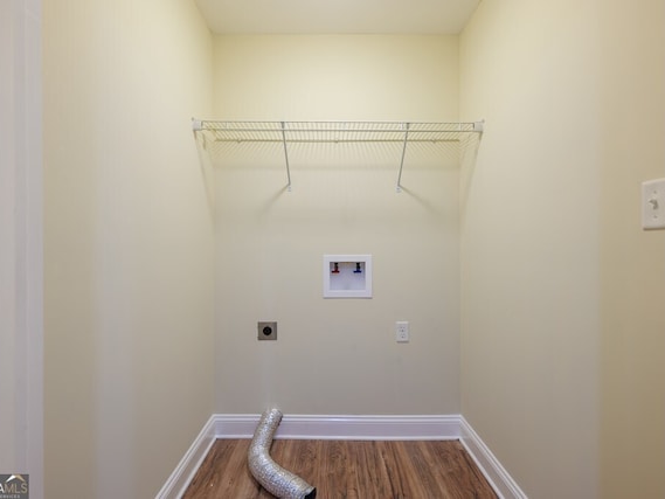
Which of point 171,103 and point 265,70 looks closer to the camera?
point 171,103

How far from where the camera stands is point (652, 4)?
765 millimetres

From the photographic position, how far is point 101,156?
0.96m

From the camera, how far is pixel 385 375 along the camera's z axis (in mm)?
1908

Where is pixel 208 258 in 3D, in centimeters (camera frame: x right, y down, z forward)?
(-73, 6, 181)

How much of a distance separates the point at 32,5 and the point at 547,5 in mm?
1525

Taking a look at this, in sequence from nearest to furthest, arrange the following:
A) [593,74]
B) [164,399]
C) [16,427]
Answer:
[16,427] → [593,74] → [164,399]

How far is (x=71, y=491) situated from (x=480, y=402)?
1722 mm

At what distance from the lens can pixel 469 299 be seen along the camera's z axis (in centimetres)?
181

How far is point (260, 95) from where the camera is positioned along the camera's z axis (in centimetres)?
187

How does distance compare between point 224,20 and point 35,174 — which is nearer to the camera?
point 35,174

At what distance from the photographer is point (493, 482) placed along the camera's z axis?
151 centimetres

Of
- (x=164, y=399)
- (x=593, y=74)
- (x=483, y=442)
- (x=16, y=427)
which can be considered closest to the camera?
(x=16, y=427)

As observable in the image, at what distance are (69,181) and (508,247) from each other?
1626 millimetres

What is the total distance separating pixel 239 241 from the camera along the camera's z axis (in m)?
1.90

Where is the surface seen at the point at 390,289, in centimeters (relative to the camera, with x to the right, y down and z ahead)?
(36, 24, 191)

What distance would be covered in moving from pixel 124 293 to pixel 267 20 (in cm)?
164

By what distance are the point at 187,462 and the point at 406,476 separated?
1089mm

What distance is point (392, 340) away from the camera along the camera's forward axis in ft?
6.26

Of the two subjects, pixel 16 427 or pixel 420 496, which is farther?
pixel 420 496

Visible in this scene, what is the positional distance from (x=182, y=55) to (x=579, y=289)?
1940 mm

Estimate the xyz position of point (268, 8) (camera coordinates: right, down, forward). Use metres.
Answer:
(-0.35, -1.29, 1.67)

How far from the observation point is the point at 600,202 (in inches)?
36.6
